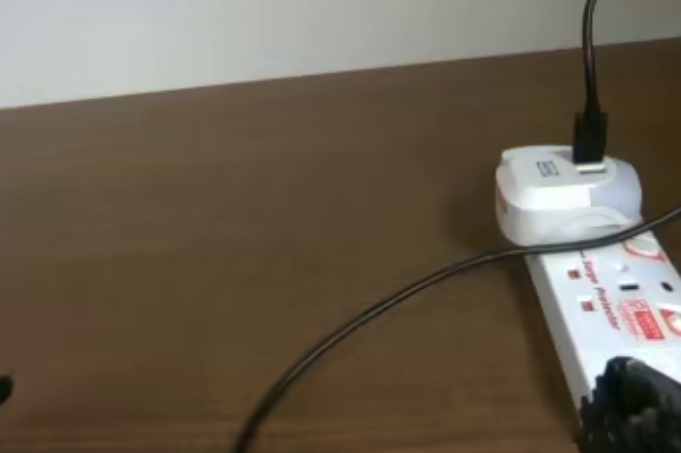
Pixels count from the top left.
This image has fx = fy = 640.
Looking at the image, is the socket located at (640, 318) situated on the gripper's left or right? My answer: right.
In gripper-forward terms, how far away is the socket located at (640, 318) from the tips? Estimated 15.8 cm.
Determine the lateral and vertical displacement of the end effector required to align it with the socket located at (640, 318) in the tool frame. Move the gripper 15.4 cm right and 11.6 cm down.
